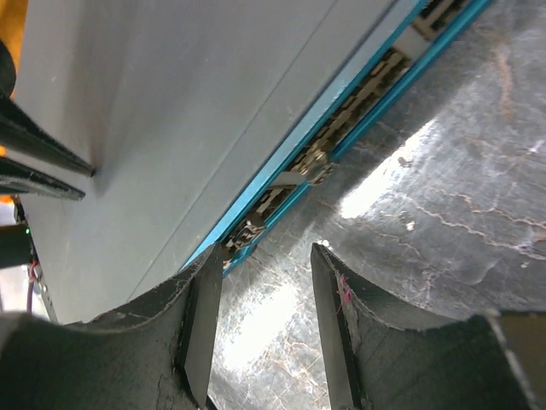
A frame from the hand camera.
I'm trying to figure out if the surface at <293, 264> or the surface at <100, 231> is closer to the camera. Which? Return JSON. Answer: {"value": "surface at <293, 264>"}
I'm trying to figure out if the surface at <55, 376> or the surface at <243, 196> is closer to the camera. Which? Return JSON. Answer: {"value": "surface at <55, 376>"}
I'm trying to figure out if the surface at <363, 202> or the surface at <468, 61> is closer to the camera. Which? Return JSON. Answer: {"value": "surface at <468, 61>"}
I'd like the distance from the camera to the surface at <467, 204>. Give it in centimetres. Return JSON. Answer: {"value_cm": 12.1}
